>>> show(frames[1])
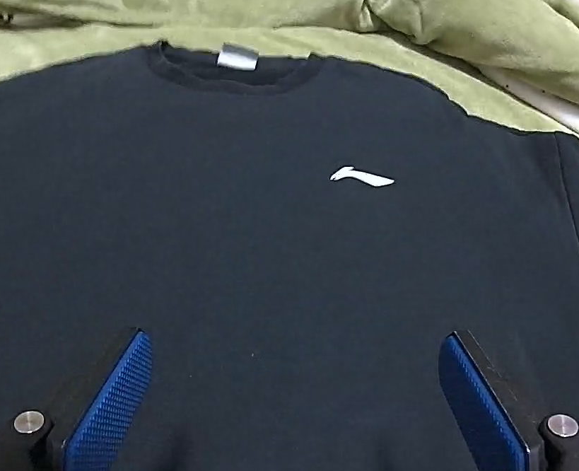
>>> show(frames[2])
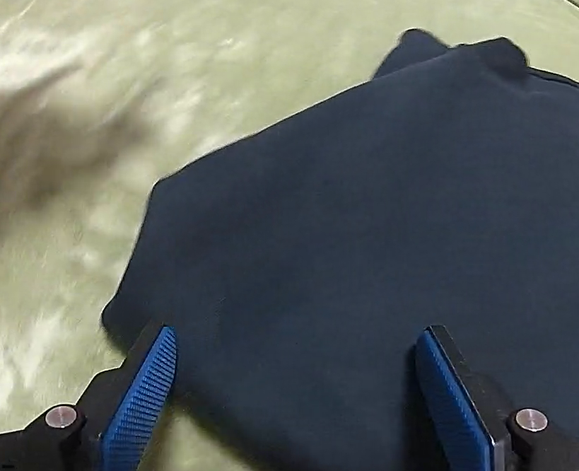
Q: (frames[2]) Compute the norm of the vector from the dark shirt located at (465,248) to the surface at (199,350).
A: 104 mm
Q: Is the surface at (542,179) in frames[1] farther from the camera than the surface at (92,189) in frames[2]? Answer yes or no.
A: Yes
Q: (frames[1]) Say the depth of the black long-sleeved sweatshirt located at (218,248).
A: 240 mm
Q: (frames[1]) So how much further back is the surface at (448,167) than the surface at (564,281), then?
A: 66 mm
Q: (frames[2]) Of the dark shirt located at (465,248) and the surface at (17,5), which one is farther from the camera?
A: The surface at (17,5)
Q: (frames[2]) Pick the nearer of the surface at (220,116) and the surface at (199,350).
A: The surface at (199,350)
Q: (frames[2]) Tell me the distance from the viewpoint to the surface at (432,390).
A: 103 mm
